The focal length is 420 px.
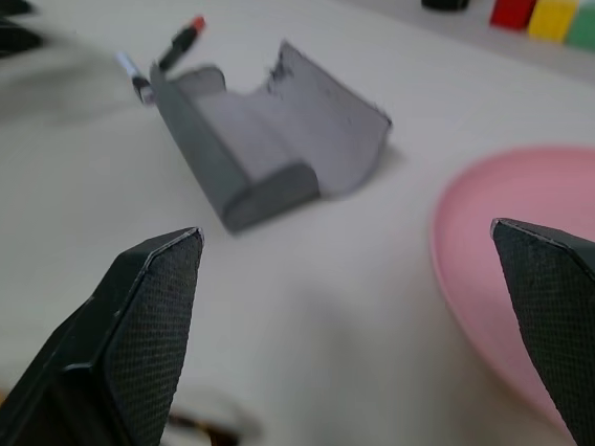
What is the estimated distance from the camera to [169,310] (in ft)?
0.260

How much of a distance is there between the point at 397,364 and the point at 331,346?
27 millimetres

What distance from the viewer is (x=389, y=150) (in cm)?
27.2

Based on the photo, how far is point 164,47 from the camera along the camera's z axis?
403 millimetres

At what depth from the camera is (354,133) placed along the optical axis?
277mm

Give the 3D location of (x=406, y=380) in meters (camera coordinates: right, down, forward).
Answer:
(0.042, 0.061, 0.158)

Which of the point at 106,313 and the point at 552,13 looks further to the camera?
the point at 552,13

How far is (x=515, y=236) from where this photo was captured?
0.295 ft

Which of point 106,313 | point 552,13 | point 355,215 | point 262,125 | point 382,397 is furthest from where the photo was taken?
point 552,13

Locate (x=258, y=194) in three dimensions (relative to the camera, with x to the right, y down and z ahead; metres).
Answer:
(-0.020, -0.015, 0.216)

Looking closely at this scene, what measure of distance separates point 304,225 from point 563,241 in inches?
6.10

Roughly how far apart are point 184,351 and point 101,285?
28 millimetres

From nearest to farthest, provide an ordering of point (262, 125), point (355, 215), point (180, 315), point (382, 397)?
point (180, 315) < point (382, 397) < point (355, 215) < point (262, 125)

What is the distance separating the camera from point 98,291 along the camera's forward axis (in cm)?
6.7

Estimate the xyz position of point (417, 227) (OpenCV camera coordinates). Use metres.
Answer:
(0.064, 0.002, 0.220)

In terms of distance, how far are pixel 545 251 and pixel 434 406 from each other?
9.3 centimetres

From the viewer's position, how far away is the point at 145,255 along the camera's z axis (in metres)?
0.075

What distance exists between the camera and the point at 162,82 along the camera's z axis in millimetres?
280

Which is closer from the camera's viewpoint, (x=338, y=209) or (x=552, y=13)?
(x=338, y=209)

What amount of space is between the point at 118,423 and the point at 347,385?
11.2cm

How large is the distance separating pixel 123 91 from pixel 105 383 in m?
0.333

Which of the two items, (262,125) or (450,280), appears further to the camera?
(262,125)

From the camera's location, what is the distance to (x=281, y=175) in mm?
218
